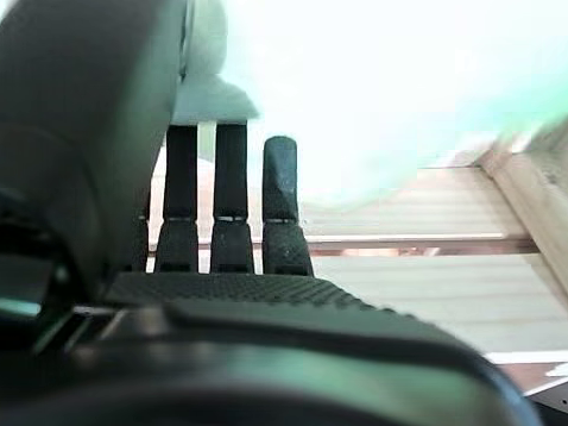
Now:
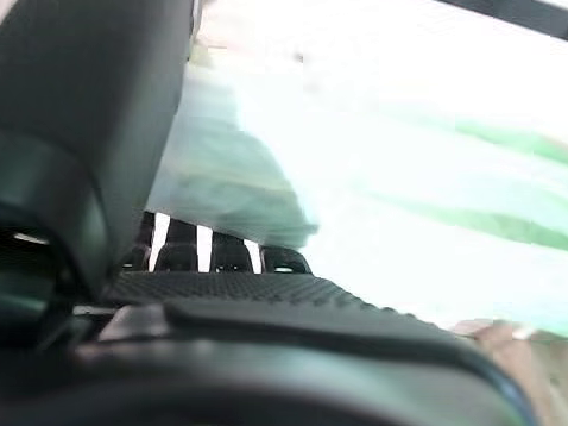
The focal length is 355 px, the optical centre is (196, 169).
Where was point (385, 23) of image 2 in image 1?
out of view
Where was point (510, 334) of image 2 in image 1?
[505, 149]
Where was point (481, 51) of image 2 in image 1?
out of view
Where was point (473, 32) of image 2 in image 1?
out of view
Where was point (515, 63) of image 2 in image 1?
out of view
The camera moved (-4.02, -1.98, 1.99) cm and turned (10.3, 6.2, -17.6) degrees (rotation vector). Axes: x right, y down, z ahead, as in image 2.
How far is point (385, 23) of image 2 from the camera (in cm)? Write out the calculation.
Same point in image 1: out of view, so can't triangulate
Estimated depth ≈ 14.7 cm
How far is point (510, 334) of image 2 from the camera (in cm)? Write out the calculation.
Same point in image 1: (505, 149)
Lens distortion: small
With the camera's turn undone = (505, 149) rotated by (-10.3, -6.2, 17.6) degrees = (434, 295)
Disparity in x = 434 − 510 = -76 px
Pixels from centre = 434 − 196 = 238 px
Depth = (focal length × move right − pixels from centre × move ahead) / disparity = (355 × (-4.02) − 238 × 1.99) / (-76) = (-1427.1 − 473.62) / (-76) = -1900.72 / (-76) = 25.0 cm
